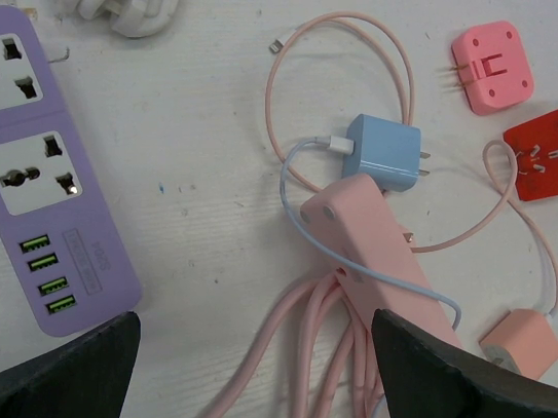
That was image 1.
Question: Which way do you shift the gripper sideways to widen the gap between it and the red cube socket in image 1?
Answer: Left.

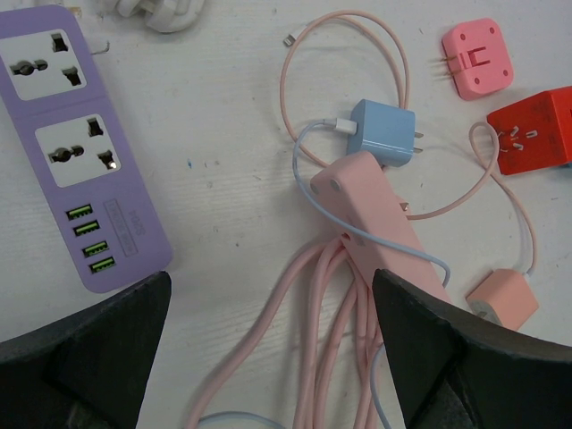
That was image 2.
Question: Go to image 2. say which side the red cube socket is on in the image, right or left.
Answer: Right.

